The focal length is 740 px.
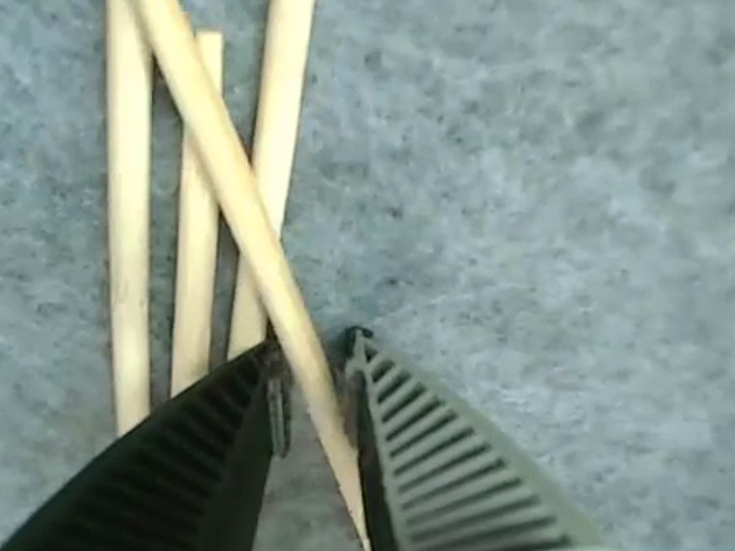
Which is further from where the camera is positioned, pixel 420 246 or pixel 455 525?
pixel 420 246

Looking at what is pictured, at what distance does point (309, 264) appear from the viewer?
0.113 meters

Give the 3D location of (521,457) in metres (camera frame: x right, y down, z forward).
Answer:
(0.019, 0.023, 0.097)

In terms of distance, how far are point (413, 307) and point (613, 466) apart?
1.84 inches

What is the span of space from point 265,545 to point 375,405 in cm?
5.4

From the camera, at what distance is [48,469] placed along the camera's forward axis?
0.135m

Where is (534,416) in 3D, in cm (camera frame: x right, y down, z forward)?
(2.7, 2.3, 12.7)

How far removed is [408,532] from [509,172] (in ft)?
0.162

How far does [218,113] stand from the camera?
9.7 centimetres

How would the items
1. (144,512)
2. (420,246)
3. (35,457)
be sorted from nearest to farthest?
(144,512), (420,246), (35,457)

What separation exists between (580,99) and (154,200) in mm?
61

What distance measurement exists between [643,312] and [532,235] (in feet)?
0.072

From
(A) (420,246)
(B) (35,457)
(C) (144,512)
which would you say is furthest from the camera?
(B) (35,457)

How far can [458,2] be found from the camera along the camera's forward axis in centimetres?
9.4

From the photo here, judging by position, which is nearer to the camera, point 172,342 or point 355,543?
point 172,342

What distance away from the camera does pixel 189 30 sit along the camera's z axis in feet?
0.302

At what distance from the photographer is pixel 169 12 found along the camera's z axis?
0.090 m

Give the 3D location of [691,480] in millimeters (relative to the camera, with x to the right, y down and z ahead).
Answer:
(55, 35, 134)

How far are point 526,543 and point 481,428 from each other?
18 millimetres

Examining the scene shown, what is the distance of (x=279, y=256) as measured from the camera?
10.8 cm

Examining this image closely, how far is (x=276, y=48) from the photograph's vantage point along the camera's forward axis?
0.307ft

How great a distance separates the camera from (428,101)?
0.100m

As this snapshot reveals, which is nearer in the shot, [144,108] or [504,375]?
[144,108]
